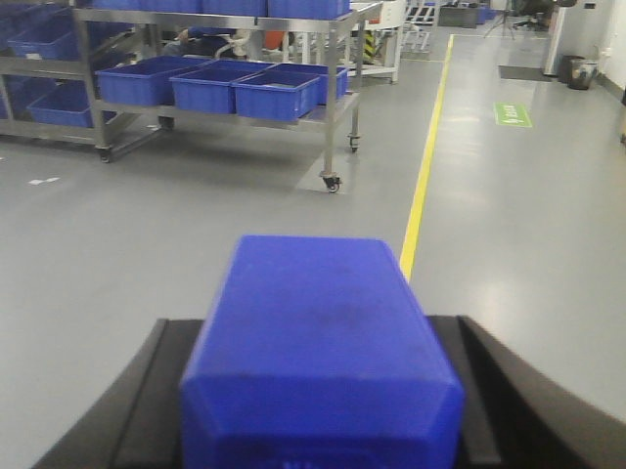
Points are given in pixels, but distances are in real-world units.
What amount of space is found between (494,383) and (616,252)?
240.4 centimetres

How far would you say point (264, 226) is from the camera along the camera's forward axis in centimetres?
230.9

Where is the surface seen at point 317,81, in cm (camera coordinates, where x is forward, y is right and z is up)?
(265.7, 2.9, 74.4)

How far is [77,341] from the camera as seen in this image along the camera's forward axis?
5.339 feet

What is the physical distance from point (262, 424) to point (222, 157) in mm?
3116

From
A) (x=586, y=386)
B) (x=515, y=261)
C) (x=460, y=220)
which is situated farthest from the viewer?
(x=460, y=220)

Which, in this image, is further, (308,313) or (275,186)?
(275,186)

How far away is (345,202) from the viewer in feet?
8.365

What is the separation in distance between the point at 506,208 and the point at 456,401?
2.594m

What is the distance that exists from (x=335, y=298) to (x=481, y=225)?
7.794 feet

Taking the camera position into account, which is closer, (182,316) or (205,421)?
(205,421)

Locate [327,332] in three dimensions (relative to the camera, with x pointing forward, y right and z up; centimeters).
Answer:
(8.4, 0.3, -2.0)

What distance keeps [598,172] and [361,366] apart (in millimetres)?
3297

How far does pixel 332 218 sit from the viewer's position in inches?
94.40

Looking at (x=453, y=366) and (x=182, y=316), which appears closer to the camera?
(x=453, y=366)

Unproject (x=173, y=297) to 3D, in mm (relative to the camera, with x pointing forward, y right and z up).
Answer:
(1828, -520, -303)

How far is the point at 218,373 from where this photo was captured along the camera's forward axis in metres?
0.074

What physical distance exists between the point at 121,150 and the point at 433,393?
3325 mm

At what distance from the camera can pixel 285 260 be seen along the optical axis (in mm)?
109

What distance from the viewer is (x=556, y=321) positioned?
1712 millimetres

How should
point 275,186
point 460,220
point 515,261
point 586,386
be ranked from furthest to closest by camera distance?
point 275,186, point 460,220, point 515,261, point 586,386

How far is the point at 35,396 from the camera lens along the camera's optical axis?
143.2 cm

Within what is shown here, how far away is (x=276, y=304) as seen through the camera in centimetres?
9.3
